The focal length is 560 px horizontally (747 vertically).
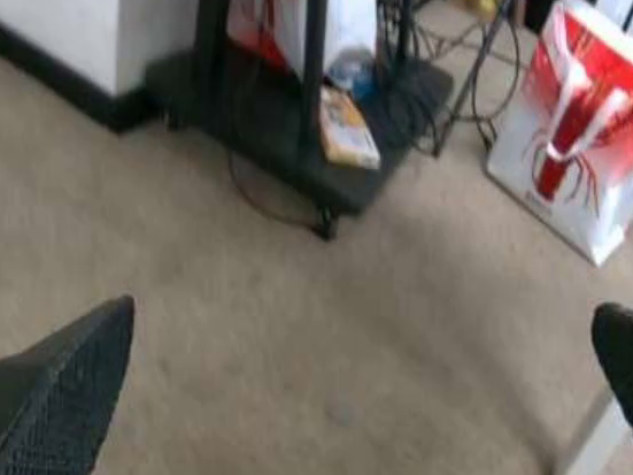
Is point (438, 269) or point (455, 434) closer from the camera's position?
point (455, 434)

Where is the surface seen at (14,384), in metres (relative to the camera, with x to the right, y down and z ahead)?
(-0.046, 0.017, 0.083)

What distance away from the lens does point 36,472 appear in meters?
0.079

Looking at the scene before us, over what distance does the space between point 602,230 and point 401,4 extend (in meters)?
0.565

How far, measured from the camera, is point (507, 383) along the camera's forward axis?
0.805m

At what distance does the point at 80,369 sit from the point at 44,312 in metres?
0.620

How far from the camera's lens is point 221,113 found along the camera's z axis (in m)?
0.935

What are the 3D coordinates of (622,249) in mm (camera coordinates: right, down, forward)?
(672, 20, 1228)

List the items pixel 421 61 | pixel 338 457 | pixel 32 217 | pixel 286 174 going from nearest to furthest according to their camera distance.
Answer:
pixel 338 457, pixel 32 217, pixel 286 174, pixel 421 61

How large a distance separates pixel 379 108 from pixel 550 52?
0.354m

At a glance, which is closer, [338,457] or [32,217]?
[338,457]

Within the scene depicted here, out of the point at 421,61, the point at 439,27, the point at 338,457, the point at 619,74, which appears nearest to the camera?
the point at 338,457

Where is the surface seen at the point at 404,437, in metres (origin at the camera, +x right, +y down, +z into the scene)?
(0.109, 0.185, 0.678)

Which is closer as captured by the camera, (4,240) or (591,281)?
(4,240)

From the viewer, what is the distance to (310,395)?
680mm

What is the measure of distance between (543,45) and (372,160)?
46.7cm

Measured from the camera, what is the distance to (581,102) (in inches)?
42.67

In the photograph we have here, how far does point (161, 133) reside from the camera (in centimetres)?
97.8

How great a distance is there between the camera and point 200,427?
1.972ft

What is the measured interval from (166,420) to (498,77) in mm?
1439

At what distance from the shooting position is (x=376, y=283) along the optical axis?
2.873 ft

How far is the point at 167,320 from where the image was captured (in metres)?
0.693

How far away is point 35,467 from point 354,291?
30.48 inches
